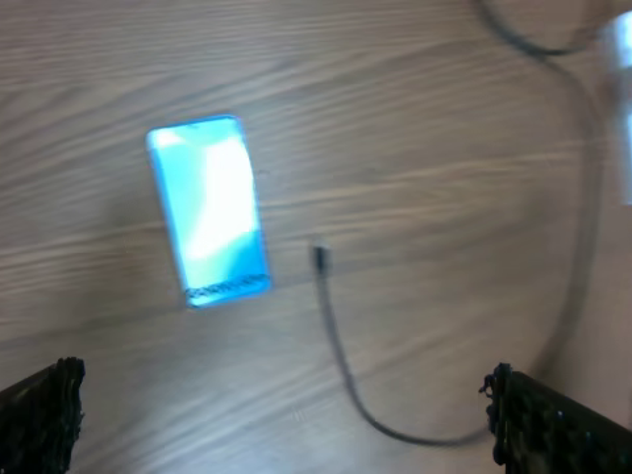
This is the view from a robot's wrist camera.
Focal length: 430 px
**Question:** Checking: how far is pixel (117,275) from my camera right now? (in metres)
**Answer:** 0.354 m

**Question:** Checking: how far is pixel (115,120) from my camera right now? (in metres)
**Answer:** 0.345 m

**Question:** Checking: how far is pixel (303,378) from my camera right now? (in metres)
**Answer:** 0.408 m

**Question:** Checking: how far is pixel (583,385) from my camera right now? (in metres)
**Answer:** 0.506 m

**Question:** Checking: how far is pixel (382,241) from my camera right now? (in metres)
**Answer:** 0.421 m

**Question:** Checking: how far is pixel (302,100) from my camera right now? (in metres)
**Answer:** 0.389 m

